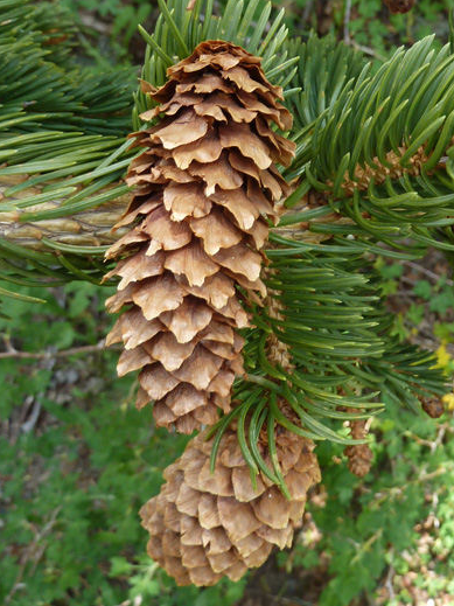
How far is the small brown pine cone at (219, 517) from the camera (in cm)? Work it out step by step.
Opposite edges: (140, 509), (304, 509)
Actual span ~ 4.4 cm
Span in the image = 304 - 140 = 164 px
Focal length ~ 970 px
Distance from the camera = focal length * actual span / span in the image = 970 * 4.4 / 164 = 26.0 cm
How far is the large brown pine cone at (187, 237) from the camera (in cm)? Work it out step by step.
Opposite edges: (246, 50), (155, 422)
Actual span ~ 8.9 cm
Span in the image = sqrt((246 - 155)**2 + (422 - 50)**2) = 383 px
Distance from the camera = focal length * actual span / span in the image = 970 * 8.9 / 383 = 22.5 cm
